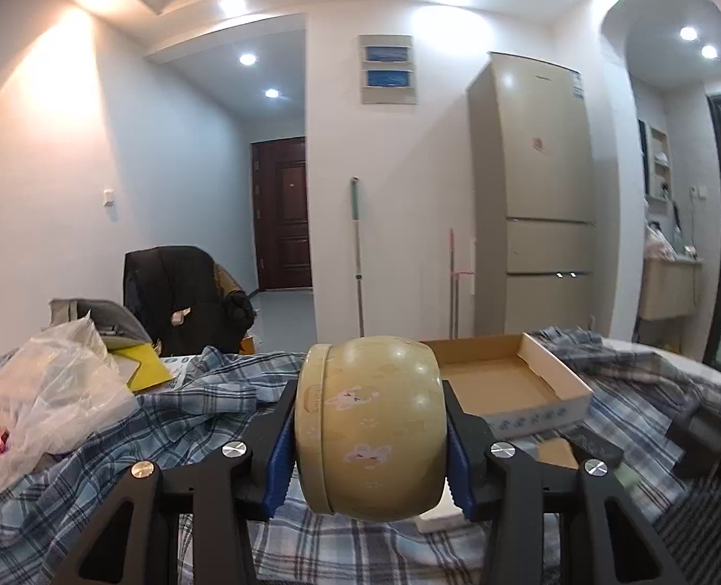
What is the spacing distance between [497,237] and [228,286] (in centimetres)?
131.2

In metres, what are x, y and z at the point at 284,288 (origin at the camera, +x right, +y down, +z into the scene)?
(-1.075, -0.063, 4.526)

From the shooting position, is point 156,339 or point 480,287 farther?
point 480,287

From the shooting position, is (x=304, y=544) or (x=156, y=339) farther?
(x=156, y=339)

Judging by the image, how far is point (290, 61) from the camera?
2.302 meters

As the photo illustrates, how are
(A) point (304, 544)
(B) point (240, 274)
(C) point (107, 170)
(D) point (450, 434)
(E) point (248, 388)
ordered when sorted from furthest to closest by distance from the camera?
(B) point (240, 274) → (C) point (107, 170) → (E) point (248, 388) → (A) point (304, 544) → (D) point (450, 434)

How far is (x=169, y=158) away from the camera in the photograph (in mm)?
2189

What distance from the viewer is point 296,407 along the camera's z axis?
0.091 m

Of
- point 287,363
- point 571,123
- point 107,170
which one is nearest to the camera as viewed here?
point 287,363

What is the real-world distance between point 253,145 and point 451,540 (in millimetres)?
4859

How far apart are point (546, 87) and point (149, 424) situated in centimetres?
179.0

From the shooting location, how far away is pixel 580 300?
53.19 inches

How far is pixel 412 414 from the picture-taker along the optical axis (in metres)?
0.085

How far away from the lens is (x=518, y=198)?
126.0cm

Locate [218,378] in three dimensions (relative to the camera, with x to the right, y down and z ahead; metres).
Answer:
(-0.193, 0.115, 0.396)

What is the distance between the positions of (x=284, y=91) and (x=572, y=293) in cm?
336.0

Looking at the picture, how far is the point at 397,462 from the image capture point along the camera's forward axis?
8.0 cm

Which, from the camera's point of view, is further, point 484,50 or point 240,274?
point 240,274

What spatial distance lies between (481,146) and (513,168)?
35.2cm

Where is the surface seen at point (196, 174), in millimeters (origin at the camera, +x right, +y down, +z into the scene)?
(-1585, -1145, 2685)

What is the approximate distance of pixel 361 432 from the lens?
82mm

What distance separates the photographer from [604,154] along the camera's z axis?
4.392ft

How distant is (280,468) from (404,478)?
34mm
